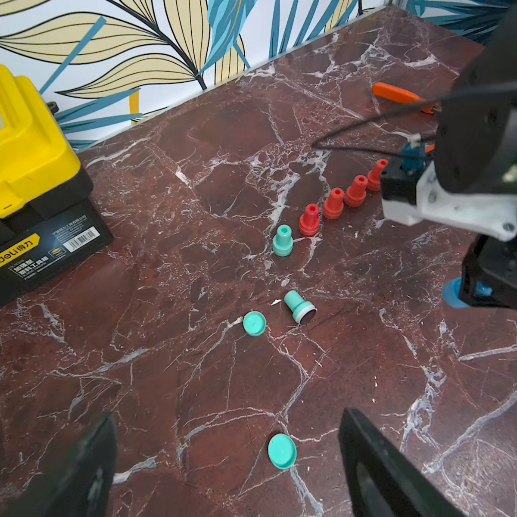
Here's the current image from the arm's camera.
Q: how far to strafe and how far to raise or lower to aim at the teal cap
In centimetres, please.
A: 5.1 centimeters right; 19.6 centimeters down
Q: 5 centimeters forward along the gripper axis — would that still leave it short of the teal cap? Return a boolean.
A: True
